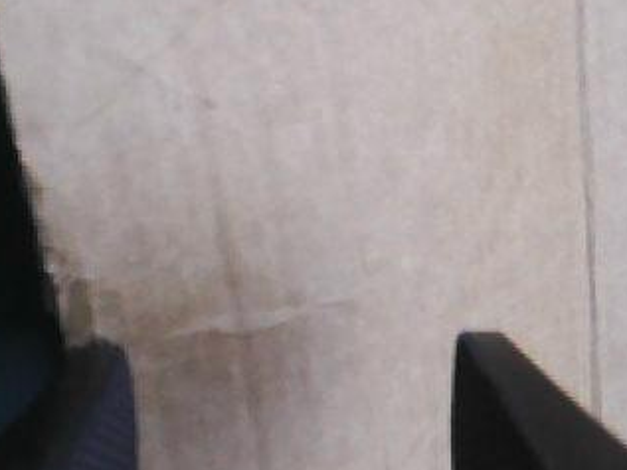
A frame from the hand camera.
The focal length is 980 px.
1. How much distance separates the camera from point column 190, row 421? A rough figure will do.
15 cm
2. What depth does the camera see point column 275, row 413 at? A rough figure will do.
16 cm
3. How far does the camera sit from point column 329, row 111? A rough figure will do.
15 cm
